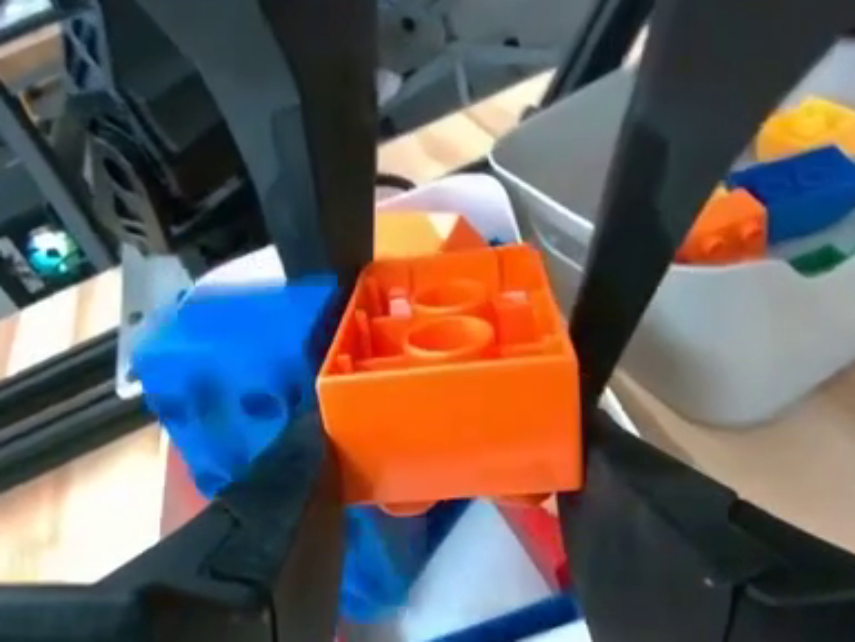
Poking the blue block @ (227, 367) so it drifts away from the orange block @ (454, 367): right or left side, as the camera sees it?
Right.
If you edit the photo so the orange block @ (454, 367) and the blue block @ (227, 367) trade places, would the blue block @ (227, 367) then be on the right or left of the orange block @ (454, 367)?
Right.
